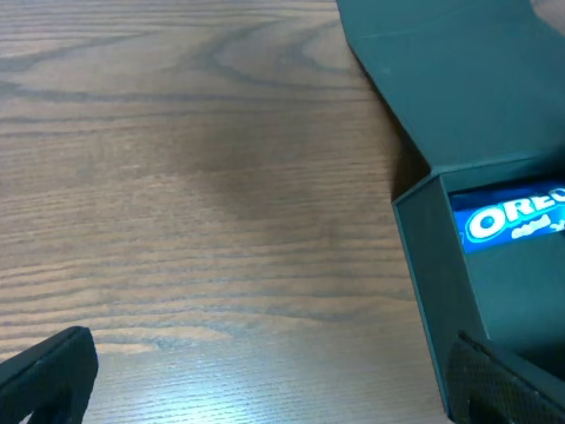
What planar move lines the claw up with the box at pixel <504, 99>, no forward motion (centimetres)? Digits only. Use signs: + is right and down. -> +19.5, -1.9
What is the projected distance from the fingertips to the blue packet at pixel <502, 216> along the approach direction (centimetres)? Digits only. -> 19.3
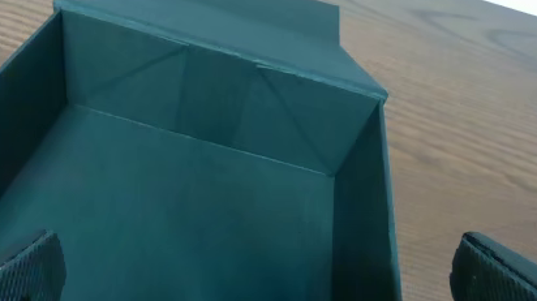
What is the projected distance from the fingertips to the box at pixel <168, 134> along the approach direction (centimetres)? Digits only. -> 18.5
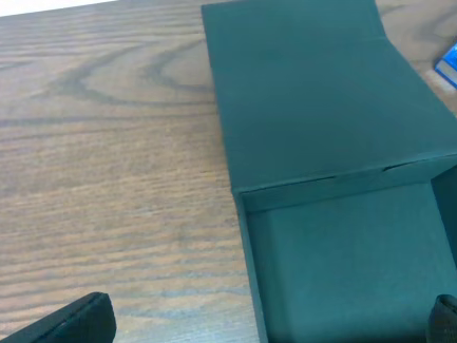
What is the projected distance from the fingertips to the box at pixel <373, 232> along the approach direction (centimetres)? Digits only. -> 21.2
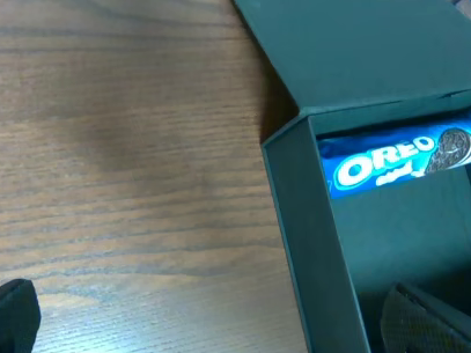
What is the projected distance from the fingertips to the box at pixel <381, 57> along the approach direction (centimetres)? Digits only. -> 22.5
